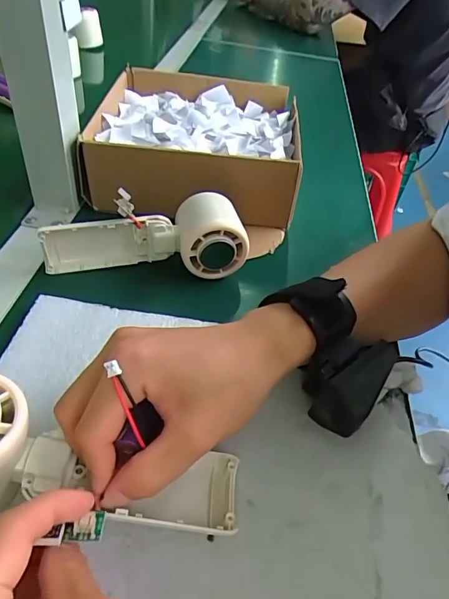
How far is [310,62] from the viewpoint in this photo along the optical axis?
0.963 metres

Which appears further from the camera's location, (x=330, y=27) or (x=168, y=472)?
(x=330, y=27)

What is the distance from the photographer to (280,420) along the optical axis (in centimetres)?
28.1

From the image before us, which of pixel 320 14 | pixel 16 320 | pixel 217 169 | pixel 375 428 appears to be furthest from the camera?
pixel 320 14

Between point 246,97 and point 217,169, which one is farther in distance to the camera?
point 246,97

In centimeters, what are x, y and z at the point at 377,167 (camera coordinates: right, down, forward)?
(48.3, -41.6, 139.3)

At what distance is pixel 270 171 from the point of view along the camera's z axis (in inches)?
15.51

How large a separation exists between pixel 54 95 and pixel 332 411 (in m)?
0.318

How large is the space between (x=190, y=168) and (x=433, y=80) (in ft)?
3.501

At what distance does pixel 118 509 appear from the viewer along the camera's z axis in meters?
0.211

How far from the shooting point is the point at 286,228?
1.443 ft

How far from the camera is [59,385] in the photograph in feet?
0.915

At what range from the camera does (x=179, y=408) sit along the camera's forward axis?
207 mm

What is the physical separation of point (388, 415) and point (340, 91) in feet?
2.954

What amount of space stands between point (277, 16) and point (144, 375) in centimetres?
121.4

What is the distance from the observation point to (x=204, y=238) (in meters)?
0.349

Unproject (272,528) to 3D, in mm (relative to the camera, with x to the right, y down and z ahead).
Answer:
(26, 121, 234)

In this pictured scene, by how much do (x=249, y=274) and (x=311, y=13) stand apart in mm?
953

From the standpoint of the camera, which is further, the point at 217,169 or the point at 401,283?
the point at 217,169

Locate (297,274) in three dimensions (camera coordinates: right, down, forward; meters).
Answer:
(0.069, -0.024, 0.416)

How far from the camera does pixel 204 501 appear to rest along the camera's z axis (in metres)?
0.235

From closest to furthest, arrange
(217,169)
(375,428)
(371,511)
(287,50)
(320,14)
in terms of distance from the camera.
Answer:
(371,511)
(375,428)
(217,169)
(287,50)
(320,14)

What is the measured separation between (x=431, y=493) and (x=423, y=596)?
0.176ft
